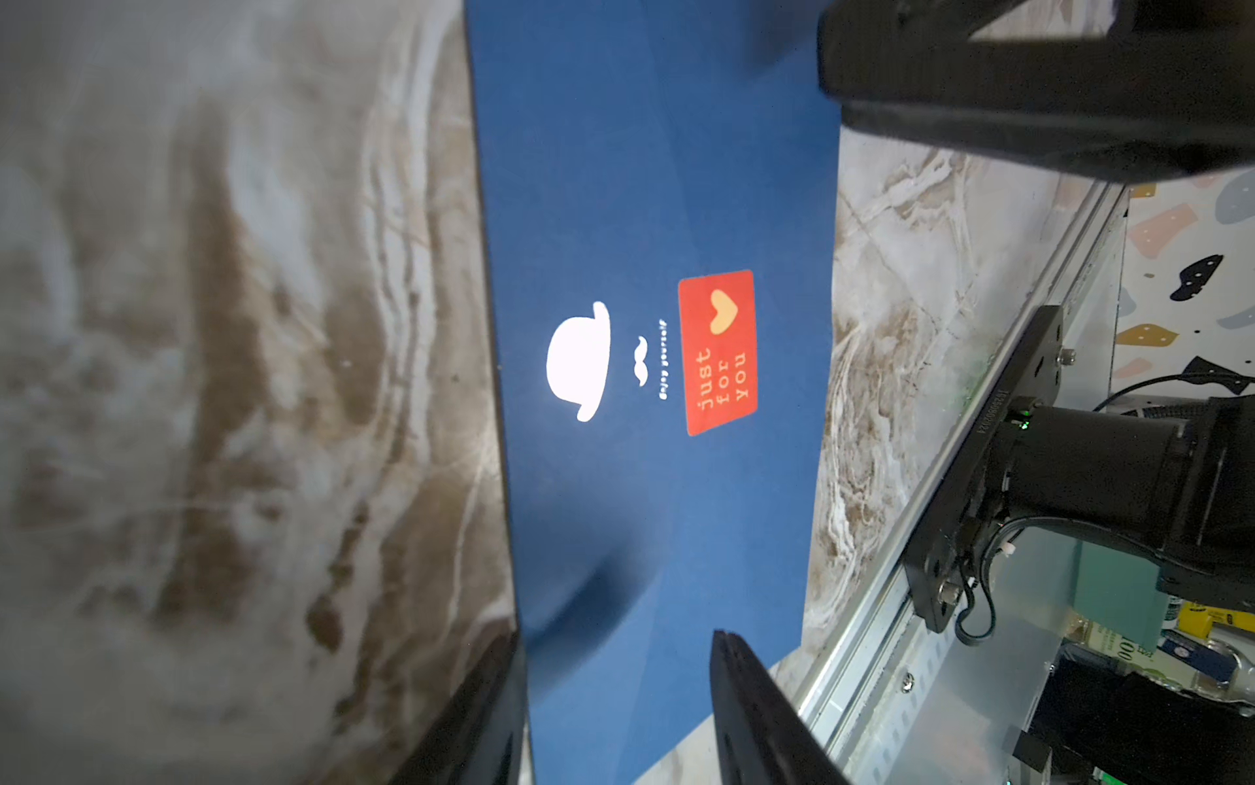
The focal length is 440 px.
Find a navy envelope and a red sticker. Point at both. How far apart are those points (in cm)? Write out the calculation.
Navy envelope: at (655, 121), depth ≈ 9.3 cm
Red sticker: at (716, 298), depth ≈ 11.1 cm
Difference across the image ≈ 3.5 cm
Depth difference = 11.1 - 9.3 = 1.8 cm
Total distance = √(difference across the image² + depth difference²) = √(3.5² + 1.8²) = 3.9 cm
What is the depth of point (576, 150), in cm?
8.4
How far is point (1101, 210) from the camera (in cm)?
31.8
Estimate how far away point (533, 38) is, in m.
0.077
